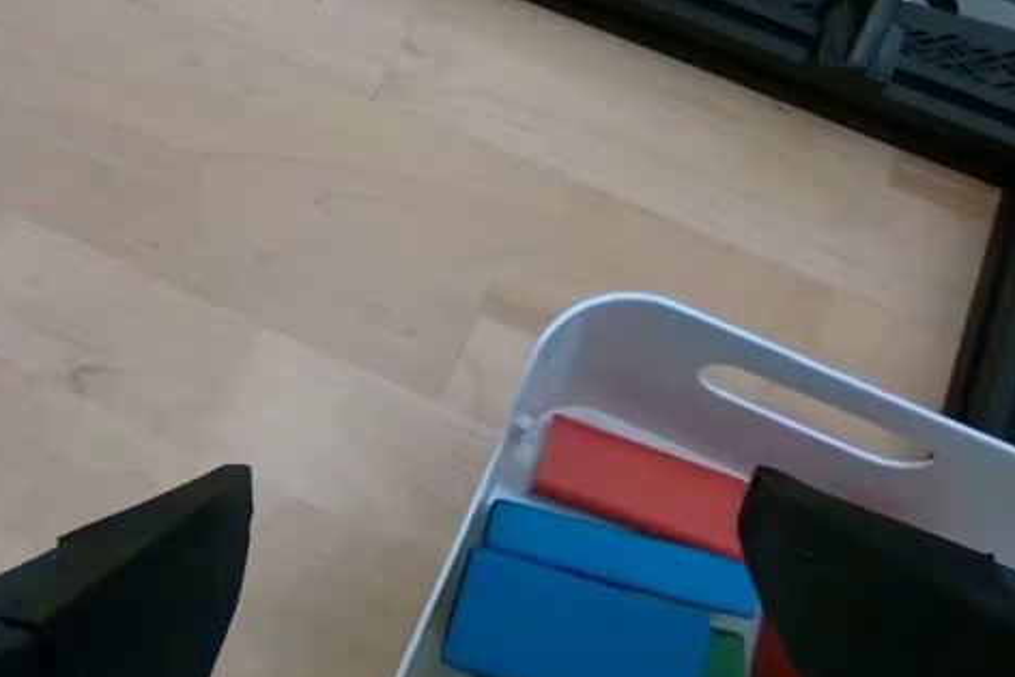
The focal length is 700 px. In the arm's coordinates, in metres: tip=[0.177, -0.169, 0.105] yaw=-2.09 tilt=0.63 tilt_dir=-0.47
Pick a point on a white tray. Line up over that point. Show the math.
White tray: pixel (628, 347)
Going straight down, the gripper lands at: (487, 516)
Offset right in the image ≈ 0.035 m
Offset up in the image ≈ 0.041 m
Image right, in the arm's axes = (cos(yaw), sin(yaw)) = (cos(-2.09), sin(-2.09)) = (-0.496, -0.868)
Image up, in the arm's axes = (-sin(yaw), cos(yaw)) = (0.868, -0.496)
Move = offset right · image right + offset up · image up = 0.035 · (-0.496, -0.868) + 0.041 · (0.868, -0.496) = (0.018, -0.051) m
Goal = tip + move = (0.177, -0.169) + (0.018, -0.051) = (0.195, -0.220) m
Length of the move = √(0.018² + (-0.051)²) = 0.054 m
Already lined up (within 0.02 m)? 0.054 ≥ 0.02, so no
